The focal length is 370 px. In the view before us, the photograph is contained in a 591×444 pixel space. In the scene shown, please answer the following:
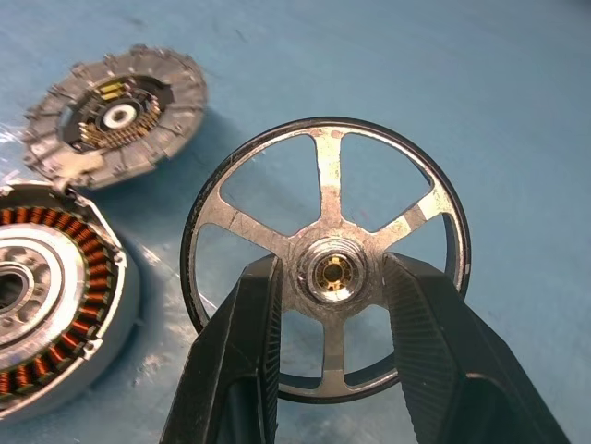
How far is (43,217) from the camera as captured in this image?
16.5cm

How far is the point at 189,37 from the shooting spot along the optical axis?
0.849ft

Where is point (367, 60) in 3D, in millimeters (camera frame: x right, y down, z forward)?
(56, -120, 269)

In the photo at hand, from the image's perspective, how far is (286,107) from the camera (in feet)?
0.791

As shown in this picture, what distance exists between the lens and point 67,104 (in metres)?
0.195

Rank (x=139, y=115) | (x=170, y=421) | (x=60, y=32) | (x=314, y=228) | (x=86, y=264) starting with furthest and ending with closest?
(x=60, y=32)
(x=139, y=115)
(x=86, y=264)
(x=314, y=228)
(x=170, y=421)

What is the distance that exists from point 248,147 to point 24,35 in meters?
0.241

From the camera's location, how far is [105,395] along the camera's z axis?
161mm

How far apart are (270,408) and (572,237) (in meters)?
0.239

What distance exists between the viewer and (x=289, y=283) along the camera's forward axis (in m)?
0.103

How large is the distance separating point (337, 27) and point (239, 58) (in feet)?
0.276

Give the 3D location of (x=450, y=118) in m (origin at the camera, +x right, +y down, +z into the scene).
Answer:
(0.111, -0.072, 0.254)

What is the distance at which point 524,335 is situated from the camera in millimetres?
193

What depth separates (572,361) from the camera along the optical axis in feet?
0.623

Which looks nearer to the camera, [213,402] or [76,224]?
[213,402]

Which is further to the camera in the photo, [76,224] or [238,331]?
[76,224]

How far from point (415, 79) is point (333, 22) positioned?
0.078 meters

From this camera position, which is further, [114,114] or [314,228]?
[114,114]

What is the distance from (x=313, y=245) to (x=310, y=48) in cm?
21.3

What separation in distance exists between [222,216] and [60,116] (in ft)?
0.480

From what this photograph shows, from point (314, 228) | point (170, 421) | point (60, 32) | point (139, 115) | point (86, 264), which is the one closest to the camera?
point (170, 421)

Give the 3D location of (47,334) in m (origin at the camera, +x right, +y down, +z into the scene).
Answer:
(-0.096, 0.044, 0.141)

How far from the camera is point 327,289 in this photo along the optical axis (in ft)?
0.338
